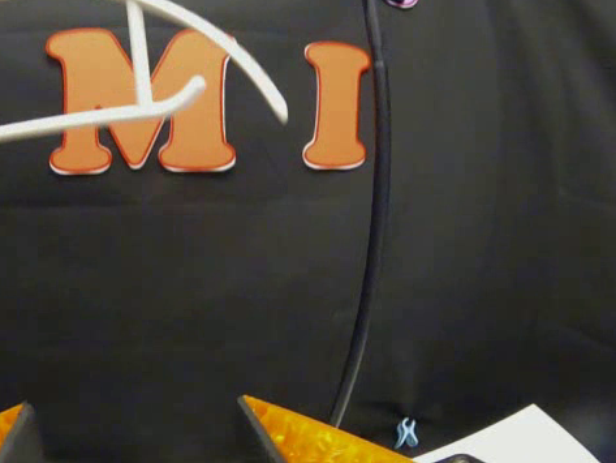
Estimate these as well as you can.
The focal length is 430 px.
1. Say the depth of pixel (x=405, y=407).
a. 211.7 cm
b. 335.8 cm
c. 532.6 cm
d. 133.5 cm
d
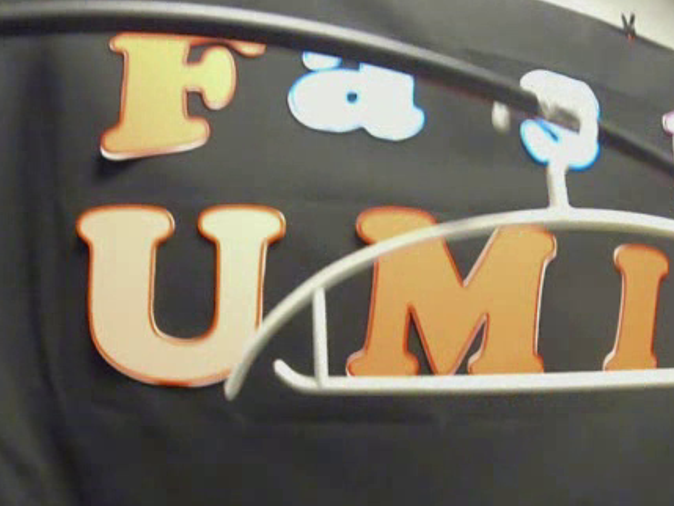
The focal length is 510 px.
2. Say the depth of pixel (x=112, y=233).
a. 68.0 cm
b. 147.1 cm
a
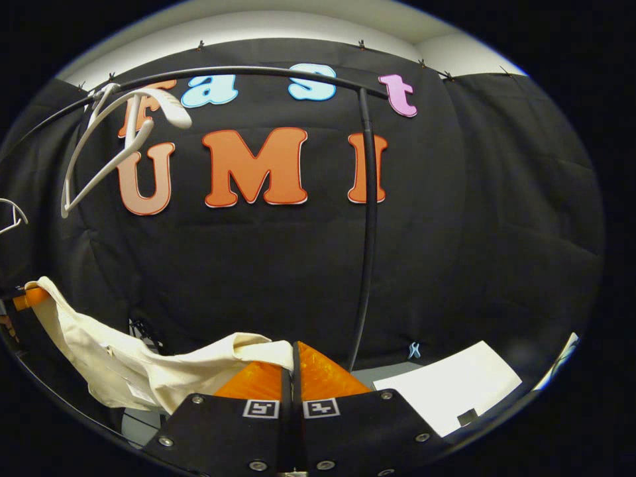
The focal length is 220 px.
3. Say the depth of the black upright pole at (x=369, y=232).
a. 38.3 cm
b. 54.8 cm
a
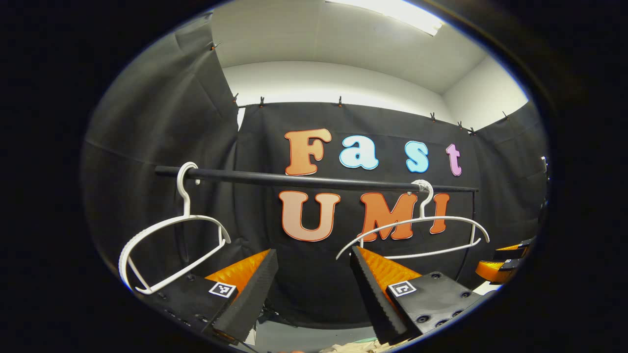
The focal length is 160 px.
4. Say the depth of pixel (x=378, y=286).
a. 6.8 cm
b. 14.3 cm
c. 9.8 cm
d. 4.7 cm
a
